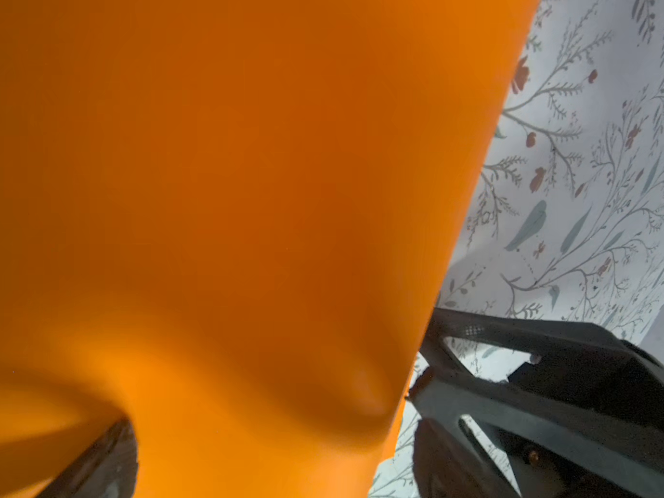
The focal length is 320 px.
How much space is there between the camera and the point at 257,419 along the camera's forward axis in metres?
0.105

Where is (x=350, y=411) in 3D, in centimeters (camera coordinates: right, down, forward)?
(0.6, 5.8, 12.5)

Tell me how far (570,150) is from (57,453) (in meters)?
0.240

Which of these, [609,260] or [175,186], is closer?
[175,186]

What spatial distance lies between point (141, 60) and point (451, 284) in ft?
0.491

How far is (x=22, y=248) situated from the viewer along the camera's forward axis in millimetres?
57

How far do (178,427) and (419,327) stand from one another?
9.7 centimetres

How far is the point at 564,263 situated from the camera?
242 millimetres

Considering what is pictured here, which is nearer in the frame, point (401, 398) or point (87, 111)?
point (87, 111)

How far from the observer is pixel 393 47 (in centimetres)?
9.4

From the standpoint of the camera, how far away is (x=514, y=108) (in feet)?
0.474

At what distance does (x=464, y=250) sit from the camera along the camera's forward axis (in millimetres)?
161

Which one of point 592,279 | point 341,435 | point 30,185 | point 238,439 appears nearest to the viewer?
point 30,185

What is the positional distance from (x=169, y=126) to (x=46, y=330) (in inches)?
2.02

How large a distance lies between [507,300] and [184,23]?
0.210 metres

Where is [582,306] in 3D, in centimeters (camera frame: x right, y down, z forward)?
(20.0, 4.4, 30.2)

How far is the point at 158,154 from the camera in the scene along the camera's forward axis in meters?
0.067

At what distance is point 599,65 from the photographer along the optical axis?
0.563 feet

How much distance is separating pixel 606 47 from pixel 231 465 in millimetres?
228

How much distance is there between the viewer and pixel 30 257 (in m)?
0.058

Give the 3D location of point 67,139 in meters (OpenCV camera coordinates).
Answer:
(-0.052, -0.020, 0.056)

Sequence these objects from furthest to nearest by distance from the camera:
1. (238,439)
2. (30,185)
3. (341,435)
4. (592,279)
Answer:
(592,279) > (341,435) > (238,439) > (30,185)

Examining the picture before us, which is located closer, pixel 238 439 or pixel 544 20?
pixel 238 439
